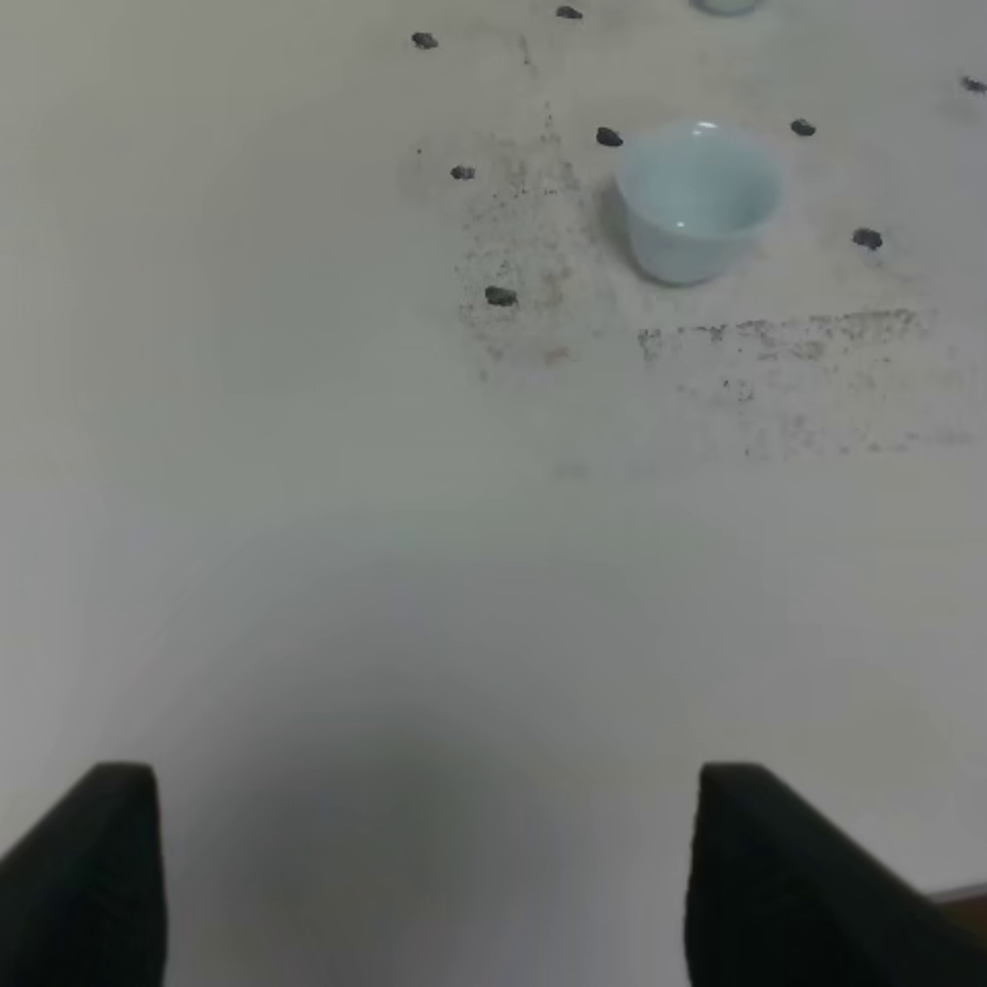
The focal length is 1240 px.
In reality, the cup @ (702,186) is 5.2 centimetres wide.
